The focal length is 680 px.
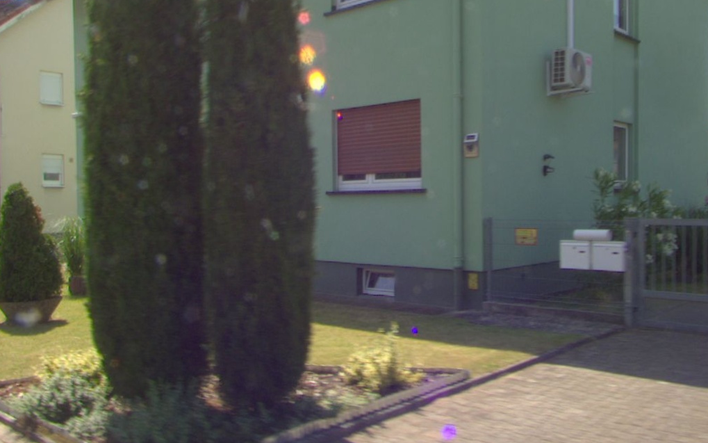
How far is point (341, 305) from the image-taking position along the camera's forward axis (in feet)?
32.6

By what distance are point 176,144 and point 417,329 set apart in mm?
4354

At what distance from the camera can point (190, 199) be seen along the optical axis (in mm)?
4447

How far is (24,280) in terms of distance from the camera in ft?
27.8

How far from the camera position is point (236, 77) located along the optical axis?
13.5ft

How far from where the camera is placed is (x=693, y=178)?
15.1 metres

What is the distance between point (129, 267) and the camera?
13.8 feet

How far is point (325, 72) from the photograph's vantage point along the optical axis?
10.9 meters

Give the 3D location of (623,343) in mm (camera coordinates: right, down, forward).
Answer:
(2752, 1203, 6913)

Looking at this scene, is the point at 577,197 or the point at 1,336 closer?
the point at 1,336

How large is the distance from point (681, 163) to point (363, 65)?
8230mm

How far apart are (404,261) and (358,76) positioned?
2.80 metres

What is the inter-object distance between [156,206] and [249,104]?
0.83m

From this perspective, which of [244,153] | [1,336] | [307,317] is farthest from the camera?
[1,336]

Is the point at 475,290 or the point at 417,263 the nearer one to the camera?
the point at 475,290

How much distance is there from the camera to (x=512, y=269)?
31.0ft

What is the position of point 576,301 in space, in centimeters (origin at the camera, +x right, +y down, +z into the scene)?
(319, 111, 973)

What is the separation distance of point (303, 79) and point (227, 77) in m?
0.54

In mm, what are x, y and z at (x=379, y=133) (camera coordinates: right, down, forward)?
(387, -1273, 10276)

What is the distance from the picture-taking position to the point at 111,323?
4337 millimetres

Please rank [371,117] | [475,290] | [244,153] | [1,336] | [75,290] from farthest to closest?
[75,290], [371,117], [475,290], [1,336], [244,153]

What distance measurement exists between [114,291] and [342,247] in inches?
261

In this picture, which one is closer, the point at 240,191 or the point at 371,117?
the point at 240,191
